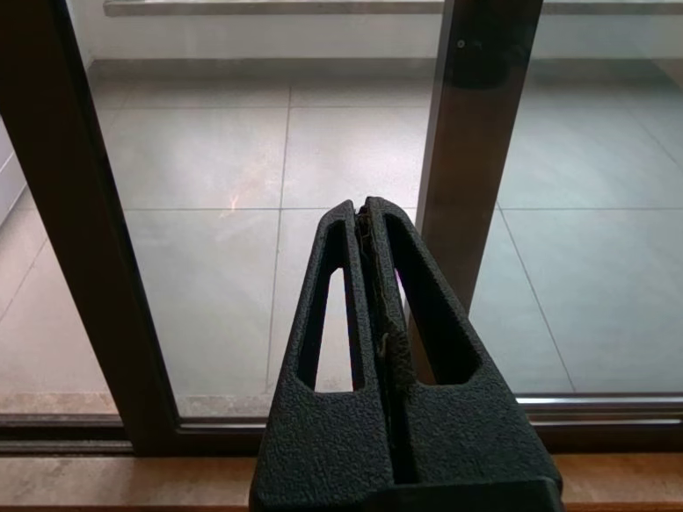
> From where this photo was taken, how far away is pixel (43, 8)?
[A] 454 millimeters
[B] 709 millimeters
A
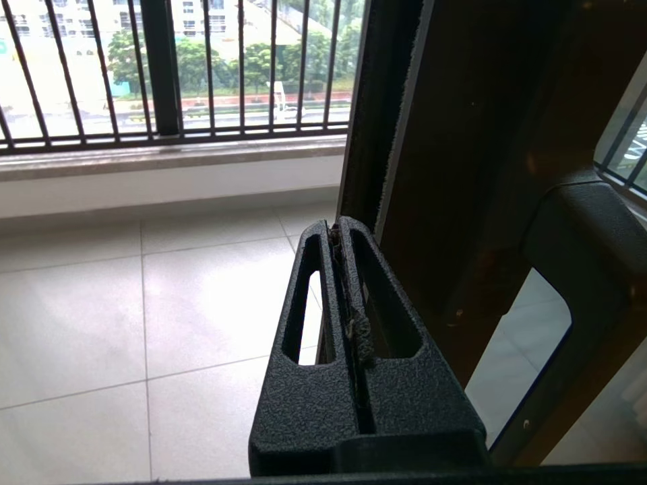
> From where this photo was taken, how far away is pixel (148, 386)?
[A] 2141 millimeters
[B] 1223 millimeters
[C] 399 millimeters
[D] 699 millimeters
B
